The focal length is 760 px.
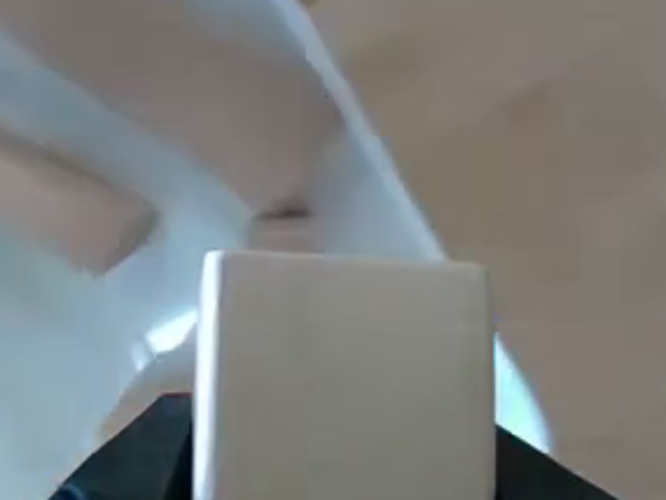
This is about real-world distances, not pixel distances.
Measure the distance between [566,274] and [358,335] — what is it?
13.5cm

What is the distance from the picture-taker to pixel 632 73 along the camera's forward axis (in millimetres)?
193

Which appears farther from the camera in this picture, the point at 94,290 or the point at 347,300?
the point at 94,290

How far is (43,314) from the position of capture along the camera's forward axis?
21.4 cm

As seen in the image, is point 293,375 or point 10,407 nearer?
point 293,375

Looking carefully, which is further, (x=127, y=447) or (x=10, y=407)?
(x=10, y=407)

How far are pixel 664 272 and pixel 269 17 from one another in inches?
4.65

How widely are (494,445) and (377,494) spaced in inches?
0.56

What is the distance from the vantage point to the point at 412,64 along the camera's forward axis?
0.196 meters

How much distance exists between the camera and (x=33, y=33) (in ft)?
0.633

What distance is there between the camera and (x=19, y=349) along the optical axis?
0.711 feet

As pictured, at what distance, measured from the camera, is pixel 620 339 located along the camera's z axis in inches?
8.10

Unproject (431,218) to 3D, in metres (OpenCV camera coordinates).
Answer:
(0.025, -0.008, 0.203)

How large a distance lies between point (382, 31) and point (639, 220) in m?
0.079

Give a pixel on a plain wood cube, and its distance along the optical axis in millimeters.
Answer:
(342, 417), 78 millimeters

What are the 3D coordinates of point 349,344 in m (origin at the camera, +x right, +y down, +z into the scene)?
(0.001, 0.010, 0.081)

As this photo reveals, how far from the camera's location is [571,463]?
0.213 m

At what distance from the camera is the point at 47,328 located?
21.5 centimetres
